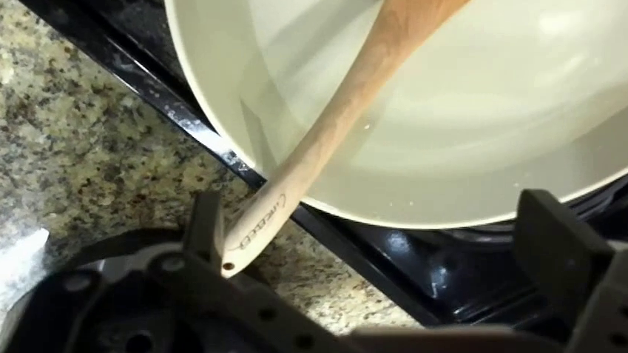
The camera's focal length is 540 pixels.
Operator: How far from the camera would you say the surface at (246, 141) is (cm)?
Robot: Roughly 26.7 cm
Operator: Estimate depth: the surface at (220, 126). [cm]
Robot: Roughly 24.8 cm
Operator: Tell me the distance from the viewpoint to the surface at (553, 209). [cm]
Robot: Roughly 14.8 cm
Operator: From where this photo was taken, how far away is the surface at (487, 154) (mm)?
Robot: Roughly 341 mm
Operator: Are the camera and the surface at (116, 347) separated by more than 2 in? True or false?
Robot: True
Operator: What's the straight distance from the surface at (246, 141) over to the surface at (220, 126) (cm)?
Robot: Roughly 2.2 cm
